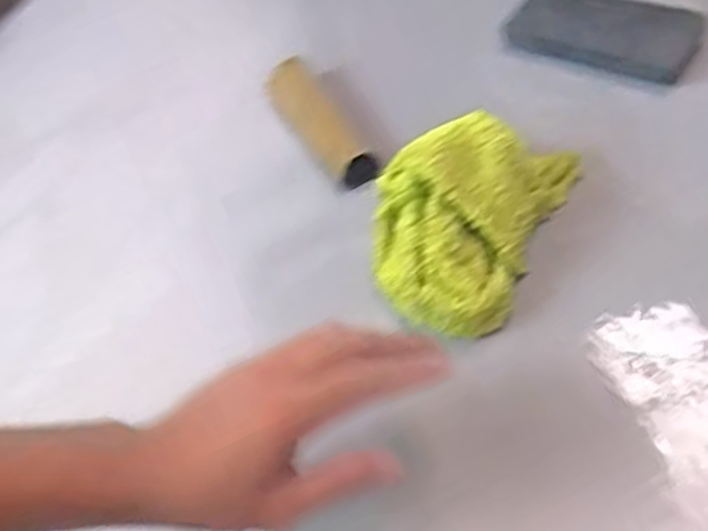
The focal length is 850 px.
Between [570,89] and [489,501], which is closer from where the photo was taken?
[489,501]

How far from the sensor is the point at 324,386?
1.355 feet

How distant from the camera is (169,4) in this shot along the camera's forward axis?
0.865 m

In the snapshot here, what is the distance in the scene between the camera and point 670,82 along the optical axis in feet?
2.012

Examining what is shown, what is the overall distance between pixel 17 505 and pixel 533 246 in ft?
1.153

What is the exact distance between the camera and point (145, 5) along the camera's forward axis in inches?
34.88

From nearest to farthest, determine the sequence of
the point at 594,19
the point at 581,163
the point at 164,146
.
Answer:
1. the point at 581,163
2. the point at 594,19
3. the point at 164,146

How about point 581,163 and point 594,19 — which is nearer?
point 581,163

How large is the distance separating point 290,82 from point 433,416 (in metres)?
0.316

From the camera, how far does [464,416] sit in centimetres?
51.9

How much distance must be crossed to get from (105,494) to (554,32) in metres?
0.475

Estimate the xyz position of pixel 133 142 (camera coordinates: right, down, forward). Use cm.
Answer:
(-19.5, -10.9, 75.0)

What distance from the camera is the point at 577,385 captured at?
50.6cm

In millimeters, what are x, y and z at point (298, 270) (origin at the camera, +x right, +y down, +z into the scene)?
(-40, 3, 610)

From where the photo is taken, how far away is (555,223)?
1.880 feet

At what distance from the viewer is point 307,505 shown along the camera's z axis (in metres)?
0.414

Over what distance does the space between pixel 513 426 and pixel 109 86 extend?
1.781 ft

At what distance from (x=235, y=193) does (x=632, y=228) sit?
11.52 inches

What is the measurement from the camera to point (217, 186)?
2.186 feet

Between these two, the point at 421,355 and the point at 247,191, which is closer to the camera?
the point at 421,355

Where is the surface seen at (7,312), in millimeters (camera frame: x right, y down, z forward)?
(-274, 37, 667)

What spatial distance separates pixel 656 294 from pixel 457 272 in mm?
121

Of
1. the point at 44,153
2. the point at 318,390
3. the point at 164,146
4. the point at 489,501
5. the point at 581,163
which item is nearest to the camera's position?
the point at 318,390
